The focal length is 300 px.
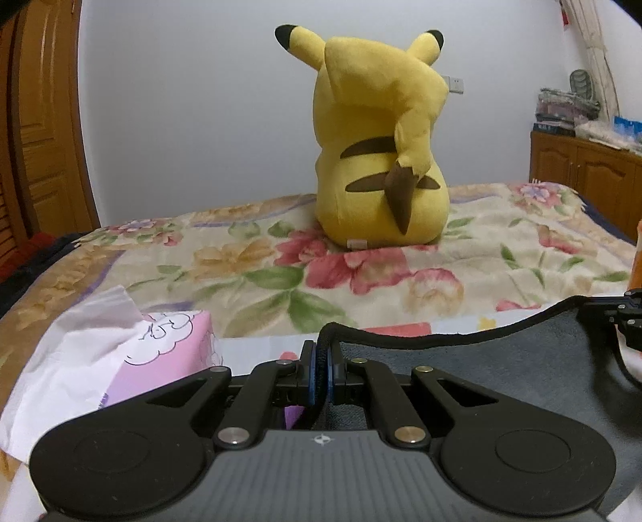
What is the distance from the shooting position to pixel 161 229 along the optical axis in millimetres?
594

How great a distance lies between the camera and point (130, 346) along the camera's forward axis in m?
0.15

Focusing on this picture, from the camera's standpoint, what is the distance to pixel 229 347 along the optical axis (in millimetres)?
250

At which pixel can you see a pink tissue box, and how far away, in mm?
(152, 361), 150 mm

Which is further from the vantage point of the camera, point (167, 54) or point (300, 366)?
point (167, 54)

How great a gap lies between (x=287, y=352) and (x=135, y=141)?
1.52m

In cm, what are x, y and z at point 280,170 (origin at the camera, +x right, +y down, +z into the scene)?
(-21.3, -51.2, 135.5)

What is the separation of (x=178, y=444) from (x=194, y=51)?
5.167ft

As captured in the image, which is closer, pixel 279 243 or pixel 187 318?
pixel 187 318

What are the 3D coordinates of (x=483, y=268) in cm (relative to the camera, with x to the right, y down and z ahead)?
(22.9, -1.4, 38.8)

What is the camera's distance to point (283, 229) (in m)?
0.56

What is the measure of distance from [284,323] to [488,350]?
20.3cm

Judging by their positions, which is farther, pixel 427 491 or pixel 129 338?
pixel 129 338

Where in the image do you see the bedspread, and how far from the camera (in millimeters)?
[501, 257], 412 millimeters

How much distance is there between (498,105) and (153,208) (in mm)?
1953

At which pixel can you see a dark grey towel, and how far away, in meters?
(501, 361), 0.190 meters

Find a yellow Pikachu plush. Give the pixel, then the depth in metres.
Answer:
(377, 160), 0.409 metres

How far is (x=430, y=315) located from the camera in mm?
305

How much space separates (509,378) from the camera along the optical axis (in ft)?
0.58

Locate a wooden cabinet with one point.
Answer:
(581, 176)

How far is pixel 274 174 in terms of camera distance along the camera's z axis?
1.36 meters

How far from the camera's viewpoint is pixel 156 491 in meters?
0.04
